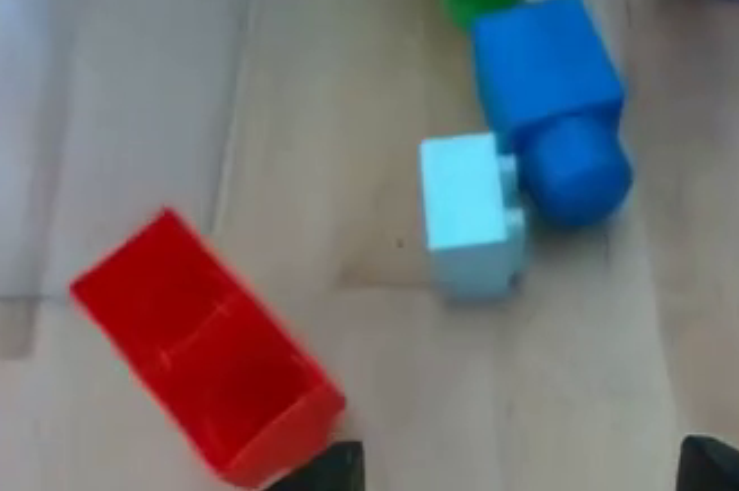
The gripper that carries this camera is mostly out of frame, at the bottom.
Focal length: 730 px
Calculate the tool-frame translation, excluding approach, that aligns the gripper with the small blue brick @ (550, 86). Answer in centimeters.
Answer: You'd move 1.3cm to the right and 5.3cm up.
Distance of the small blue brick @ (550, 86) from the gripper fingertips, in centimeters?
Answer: That's about 11.7cm.
